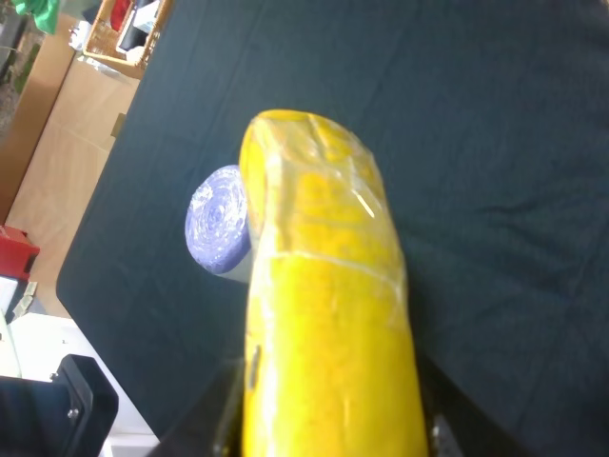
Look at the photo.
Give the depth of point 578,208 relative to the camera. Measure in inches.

12in

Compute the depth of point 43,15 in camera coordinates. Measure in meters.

1.61m

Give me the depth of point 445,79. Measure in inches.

15in

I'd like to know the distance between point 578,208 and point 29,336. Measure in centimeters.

131cm

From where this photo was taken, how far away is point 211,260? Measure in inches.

12in

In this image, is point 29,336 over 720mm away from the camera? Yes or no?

yes

